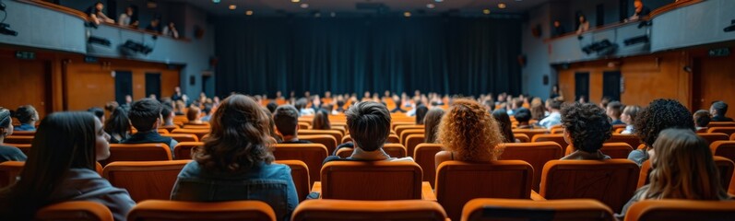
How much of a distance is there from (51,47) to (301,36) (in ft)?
39.9

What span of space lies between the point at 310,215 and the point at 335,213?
9 cm

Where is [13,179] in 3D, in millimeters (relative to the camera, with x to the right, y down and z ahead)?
(-1756, 341, 2635)

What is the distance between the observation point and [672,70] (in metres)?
12.6

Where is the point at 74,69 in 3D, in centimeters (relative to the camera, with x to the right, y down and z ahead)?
(-736, -103, 1334)

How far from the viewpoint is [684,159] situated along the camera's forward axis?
1862 millimetres

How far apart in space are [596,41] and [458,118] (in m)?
12.9

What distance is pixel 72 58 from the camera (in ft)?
43.2

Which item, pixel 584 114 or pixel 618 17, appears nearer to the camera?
pixel 584 114

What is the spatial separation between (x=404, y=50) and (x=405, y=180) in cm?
1942

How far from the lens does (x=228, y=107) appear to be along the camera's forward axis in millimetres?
2215

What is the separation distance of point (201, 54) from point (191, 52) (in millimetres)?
1095

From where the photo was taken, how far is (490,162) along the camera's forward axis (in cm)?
263

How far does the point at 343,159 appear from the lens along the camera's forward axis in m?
2.80

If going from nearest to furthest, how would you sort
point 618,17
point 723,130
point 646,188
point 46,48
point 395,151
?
point 646,188 → point 395,151 → point 723,130 → point 46,48 → point 618,17

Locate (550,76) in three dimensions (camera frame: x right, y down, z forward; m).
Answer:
(6.14, -1.13, 17.88)

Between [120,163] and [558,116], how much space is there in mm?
5701

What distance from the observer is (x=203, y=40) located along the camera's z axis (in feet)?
63.7

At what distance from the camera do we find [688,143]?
6.08 ft

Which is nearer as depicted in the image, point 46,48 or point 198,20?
point 46,48

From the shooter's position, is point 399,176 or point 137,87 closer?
point 399,176

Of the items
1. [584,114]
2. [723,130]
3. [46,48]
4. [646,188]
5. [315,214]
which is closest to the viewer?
[315,214]

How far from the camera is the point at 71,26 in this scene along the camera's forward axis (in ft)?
35.5
